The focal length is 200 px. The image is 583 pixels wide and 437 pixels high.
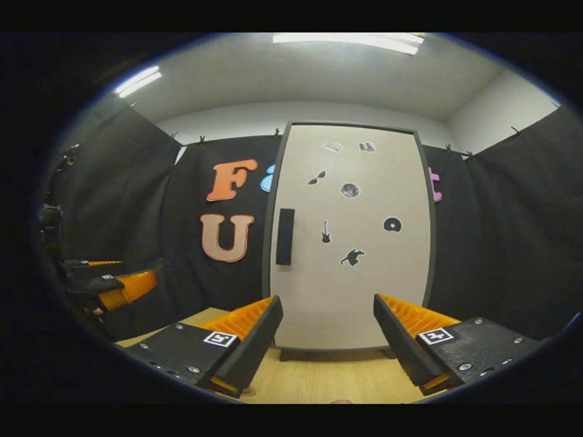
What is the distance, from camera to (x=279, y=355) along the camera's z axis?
0.491 meters

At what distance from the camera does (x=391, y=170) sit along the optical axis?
1.468 ft

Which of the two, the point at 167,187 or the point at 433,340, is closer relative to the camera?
the point at 433,340

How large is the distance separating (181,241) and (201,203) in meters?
0.289

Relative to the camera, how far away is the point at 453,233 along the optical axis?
0.869 metres

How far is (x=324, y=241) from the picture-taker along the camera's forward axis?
0.433 m

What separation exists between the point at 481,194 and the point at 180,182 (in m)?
1.927

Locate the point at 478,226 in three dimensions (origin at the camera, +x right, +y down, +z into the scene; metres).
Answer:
(1.152, 0.045, 0.774)

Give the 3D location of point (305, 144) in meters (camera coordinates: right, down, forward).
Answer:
(0.032, -0.237, 0.503)

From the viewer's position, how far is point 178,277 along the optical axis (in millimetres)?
976

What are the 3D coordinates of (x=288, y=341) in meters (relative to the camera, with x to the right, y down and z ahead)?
(-0.027, 0.386, 0.435)

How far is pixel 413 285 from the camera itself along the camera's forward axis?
37.4 cm

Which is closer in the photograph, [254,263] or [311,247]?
[311,247]

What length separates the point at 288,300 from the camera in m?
0.427

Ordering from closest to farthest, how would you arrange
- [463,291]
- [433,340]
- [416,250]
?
1. [433,340]
2. [416,250]
3. [463,291]

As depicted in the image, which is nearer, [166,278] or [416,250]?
[416,250]

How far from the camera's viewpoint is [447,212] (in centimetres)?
90.9

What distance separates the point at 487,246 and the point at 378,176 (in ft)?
3.304

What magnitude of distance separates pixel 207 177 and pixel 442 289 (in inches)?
64.39

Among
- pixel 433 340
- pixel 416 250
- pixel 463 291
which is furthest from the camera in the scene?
pixel 463 291

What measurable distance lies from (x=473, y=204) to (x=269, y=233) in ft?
4.188

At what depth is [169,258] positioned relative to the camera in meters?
0.974

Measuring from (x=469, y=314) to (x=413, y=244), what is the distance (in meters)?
1.041
